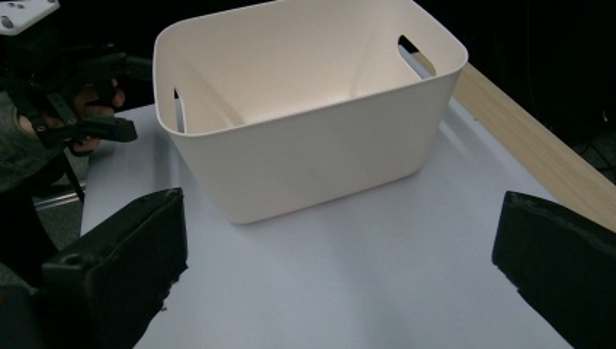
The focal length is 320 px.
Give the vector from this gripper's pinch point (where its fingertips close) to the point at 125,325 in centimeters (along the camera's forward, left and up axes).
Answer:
(-4.9, 4.6, -2.4)

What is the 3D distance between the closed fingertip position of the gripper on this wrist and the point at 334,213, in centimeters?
23.7

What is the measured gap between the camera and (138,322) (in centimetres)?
6.8

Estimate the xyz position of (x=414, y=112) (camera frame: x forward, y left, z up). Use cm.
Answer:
(27.0, -9.2, 5.3)

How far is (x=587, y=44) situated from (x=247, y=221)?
1.42 m

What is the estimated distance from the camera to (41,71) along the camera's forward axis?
29.9 centimetres

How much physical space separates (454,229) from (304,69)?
26.2 centimetres

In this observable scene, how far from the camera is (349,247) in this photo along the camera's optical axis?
0.32m

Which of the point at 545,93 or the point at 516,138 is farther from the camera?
the point at 545,93

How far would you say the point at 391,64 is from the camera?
38.6 centimetres

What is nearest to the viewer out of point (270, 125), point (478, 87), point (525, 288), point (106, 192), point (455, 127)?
point (525, 288)

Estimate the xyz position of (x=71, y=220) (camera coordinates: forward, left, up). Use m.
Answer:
(1.177, 0.885, -0.173)

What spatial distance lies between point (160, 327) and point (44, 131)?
0.651 feet

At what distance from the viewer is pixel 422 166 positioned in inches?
14.02

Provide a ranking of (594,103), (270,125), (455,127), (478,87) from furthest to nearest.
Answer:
(594,103) → (478,87) → (455,127) → (270,125)

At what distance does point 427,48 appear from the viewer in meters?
0.32

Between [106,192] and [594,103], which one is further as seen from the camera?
[594,103]

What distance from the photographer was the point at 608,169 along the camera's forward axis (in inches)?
45.90

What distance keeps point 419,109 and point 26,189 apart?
430 mm

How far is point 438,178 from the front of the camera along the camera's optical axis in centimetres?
36.6

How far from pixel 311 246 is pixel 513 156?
29.3 centimetres

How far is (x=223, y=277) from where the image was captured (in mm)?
308

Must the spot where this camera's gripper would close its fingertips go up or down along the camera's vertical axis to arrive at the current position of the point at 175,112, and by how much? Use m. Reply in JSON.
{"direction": "up", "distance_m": 0.061}

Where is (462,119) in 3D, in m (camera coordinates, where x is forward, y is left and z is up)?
(0.422, -0.208, 0.073)

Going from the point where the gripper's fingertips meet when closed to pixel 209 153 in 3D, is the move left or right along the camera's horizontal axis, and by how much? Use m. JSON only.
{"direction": "left", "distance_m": 0.082}

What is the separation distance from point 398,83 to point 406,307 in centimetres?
25.2

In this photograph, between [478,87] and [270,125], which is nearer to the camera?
[270,125]
